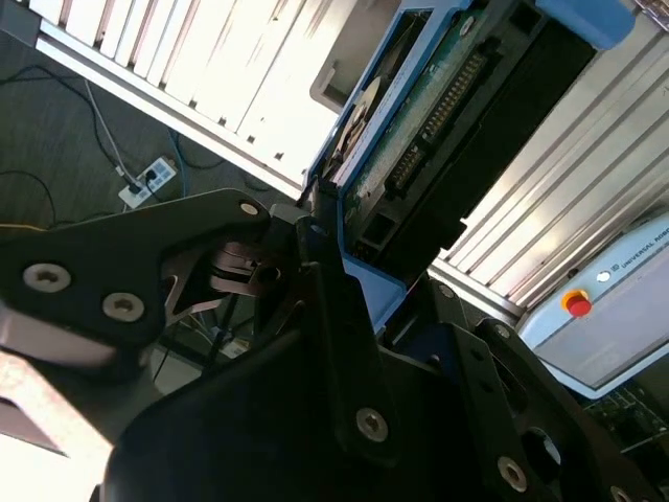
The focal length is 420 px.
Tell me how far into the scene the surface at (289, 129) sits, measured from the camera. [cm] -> 51.4 cm
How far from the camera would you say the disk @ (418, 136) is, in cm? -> 11.8 cm
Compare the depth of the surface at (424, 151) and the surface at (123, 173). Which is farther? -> The surface at (123, 173)
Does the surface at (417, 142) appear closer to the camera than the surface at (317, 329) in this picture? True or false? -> False
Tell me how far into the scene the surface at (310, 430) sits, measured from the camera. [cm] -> 6.8 cm
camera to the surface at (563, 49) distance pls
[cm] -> 10.1 cm
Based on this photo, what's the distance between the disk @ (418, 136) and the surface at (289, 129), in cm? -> 42.0 cm
